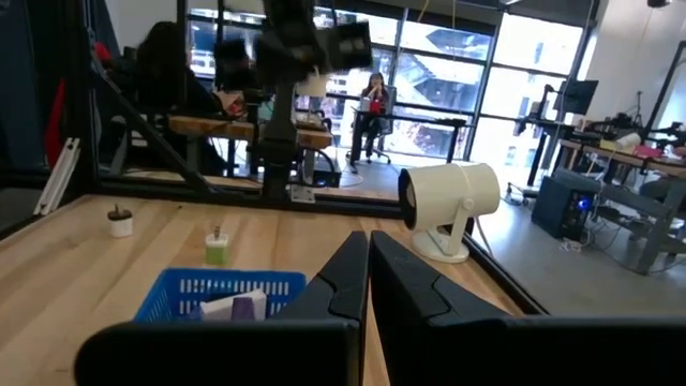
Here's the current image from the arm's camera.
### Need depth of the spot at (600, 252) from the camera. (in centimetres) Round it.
About 286 centimetres from the camera.

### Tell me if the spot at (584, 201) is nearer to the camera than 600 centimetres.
Yes

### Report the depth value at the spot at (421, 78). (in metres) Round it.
I'd estimate 4.18 metres.

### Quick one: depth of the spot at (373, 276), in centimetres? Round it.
9 centimetres from the camera.

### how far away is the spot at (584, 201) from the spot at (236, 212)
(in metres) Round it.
Roughly 3.14 metres in a straight line.

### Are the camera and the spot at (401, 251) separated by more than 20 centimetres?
No

